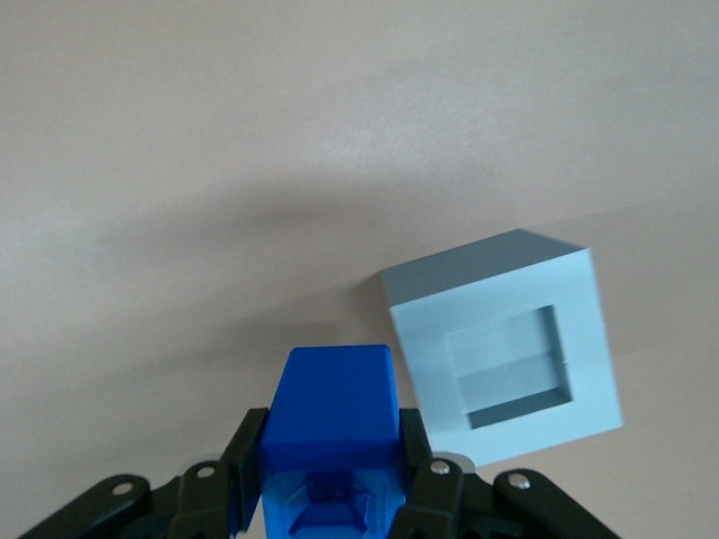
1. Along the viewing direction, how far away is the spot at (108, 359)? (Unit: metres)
0.280 m
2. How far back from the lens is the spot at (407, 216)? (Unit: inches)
10.4 in
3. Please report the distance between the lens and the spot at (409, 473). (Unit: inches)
4.4 in
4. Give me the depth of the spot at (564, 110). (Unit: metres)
0.255 m
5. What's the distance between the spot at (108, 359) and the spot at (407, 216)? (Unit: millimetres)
214 mm
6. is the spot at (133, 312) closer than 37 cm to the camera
yes
